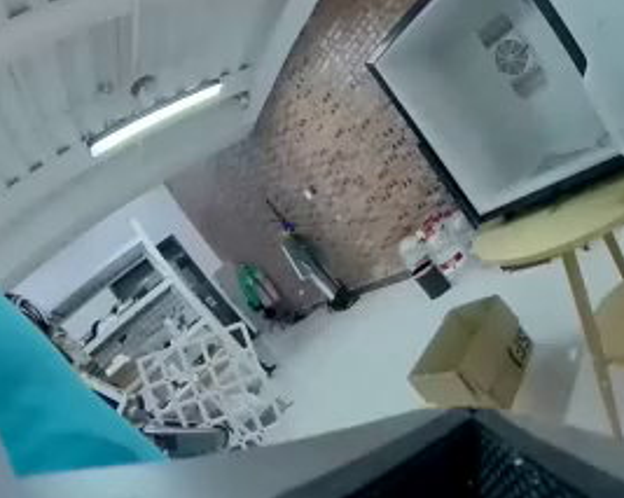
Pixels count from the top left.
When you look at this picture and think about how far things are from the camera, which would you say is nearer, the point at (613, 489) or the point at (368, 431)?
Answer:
the point at (613, 489)
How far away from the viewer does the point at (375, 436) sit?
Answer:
8.7 cm
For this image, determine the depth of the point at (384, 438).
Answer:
8.5 cm
